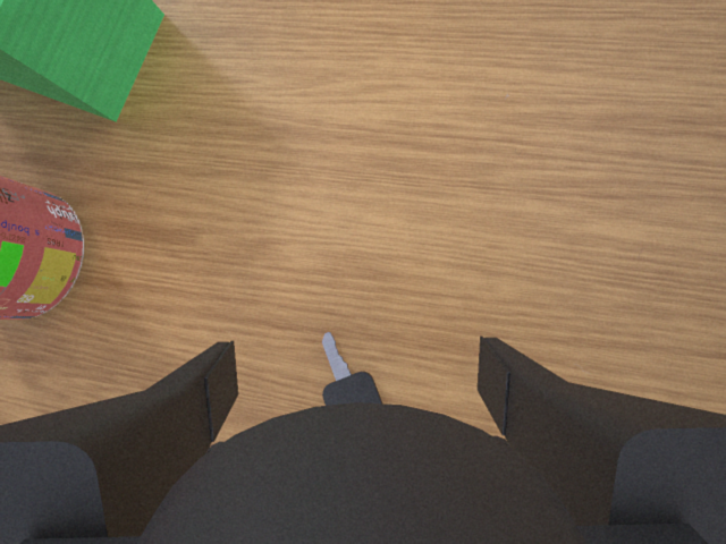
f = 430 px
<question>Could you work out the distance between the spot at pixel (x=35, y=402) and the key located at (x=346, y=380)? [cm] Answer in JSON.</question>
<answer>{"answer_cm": 15.7}</answer>
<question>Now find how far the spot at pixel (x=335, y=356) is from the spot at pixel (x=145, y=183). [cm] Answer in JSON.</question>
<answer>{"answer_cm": 13.0}</answer>
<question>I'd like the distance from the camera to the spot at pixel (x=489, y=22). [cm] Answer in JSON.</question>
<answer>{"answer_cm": 19.4}</answer>
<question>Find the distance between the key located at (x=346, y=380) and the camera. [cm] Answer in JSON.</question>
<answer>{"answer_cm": 18.2}</answer>
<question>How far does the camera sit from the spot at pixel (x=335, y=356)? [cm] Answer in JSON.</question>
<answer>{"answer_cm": 18.4}</answer>
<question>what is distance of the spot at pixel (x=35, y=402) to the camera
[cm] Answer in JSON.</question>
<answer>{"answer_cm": 21.0}</answer>
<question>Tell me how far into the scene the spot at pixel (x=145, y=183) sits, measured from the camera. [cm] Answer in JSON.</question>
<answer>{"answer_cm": 21.4}</answer>
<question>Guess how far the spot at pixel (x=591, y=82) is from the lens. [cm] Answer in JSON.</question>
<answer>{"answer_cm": 18.3}</answer>
